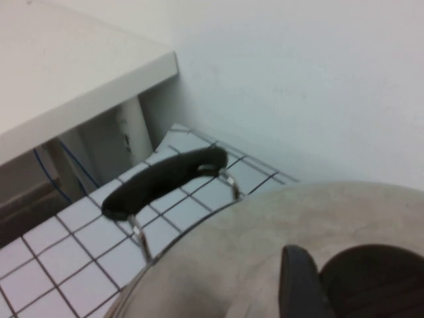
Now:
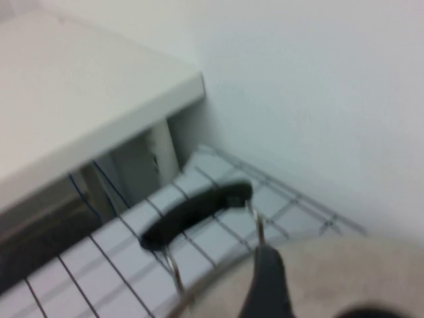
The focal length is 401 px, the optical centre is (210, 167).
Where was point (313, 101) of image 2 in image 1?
[289, 76]
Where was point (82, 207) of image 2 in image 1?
[53, 193]
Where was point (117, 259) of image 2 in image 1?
[82, 234]
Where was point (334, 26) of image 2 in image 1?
out of view
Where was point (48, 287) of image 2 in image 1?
[10, 267]
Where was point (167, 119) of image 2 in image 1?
[139, 97]
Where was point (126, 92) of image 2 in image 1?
[95, 65]
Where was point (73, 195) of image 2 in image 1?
[44, 182]
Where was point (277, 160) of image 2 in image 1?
[252, 139]
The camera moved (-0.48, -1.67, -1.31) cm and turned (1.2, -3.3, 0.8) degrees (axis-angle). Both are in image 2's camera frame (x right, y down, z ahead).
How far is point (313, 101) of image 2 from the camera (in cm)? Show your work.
Match in image 1: (289, 76)
Lens distortion: small
Corrected for the turn = (289, 76) rotated by (-1.2, 3.3, -0.8) degrees = (312, 82)
Parallax in y = 82 − 101 = -19 px
Pixels from centre = 82 − 167 = -85 px
Depth = (focal length × move down − pixels from centre × move ahead) ÷ parallax = (401 × (-1.67) − (-85) × (-1.31)) ÷ (-19) = (-669.67 − 111.35) ÷ (-19) = -781.02 ÷ (-19) = 41.1 cm
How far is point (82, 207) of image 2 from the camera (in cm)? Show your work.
Match in image 1: (53, 193)
Lens distortion: small
Corrected for the turn = (53, 193) rotated by (-1.2, 3.3, -0.8) degrees = (79, 203)
Parallax in y = 203 − 207 = -4 px, too small to triangulate
Depth by eye ≈ 152.0 cm
